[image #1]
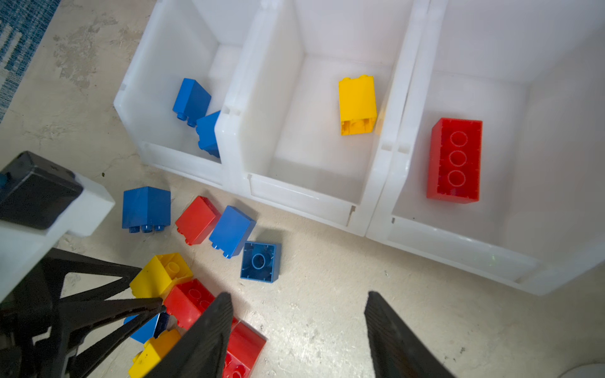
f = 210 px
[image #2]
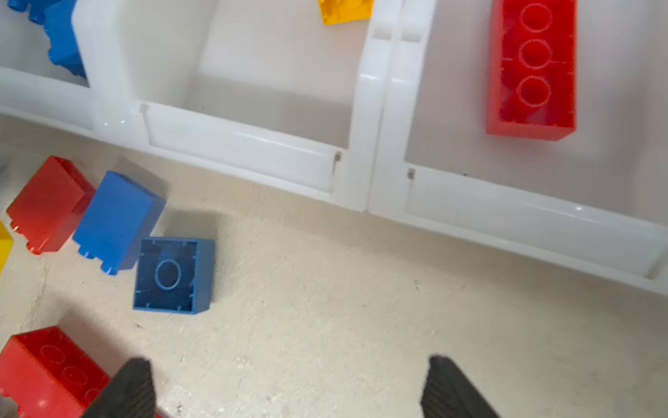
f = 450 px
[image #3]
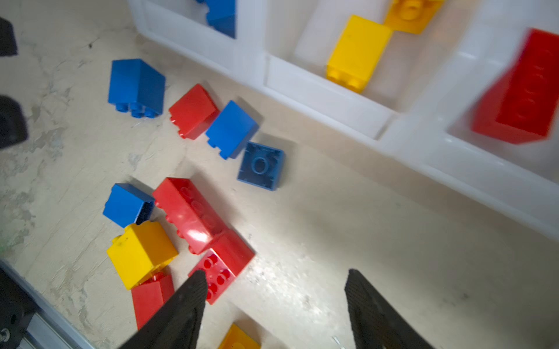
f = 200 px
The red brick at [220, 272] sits 16.4 centimeters from the camera.
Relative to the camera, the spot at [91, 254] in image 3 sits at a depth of 21.2 centimeters.
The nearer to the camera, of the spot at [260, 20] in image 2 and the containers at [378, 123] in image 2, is the containers at [378, 123] in image 2.
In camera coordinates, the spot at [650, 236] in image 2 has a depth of 17.6 centimeters.
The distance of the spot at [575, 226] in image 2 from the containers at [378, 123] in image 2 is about 8.1 centimeters.
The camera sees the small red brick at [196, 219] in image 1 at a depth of 22.9 centimeters.
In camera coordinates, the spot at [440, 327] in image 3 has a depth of 15.2 centimeters.
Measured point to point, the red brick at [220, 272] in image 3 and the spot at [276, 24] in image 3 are 18.3 centimeters apart.
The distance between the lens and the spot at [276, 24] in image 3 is 13.7 centimeters.
